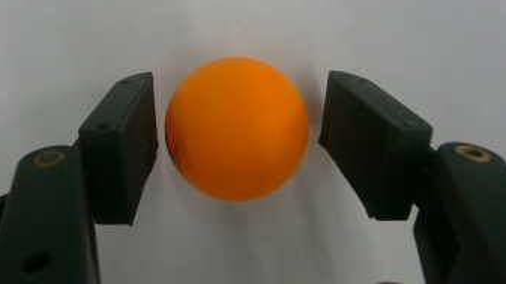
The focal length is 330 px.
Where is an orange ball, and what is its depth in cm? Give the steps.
Pixel: (236, 122)
Edge pixels: (172, 96), (300, 160)
Apparent span = sqrt((300 - 172)^2 + (160 - 96)^2) = 143 px
Physical span: about 3.7 cm
Depth = focal length * physical span / apparent span = 330 * 3.7 / 143 = 8.5 cm
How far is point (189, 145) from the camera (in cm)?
8.3
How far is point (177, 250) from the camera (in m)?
0.115
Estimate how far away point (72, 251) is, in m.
0.047
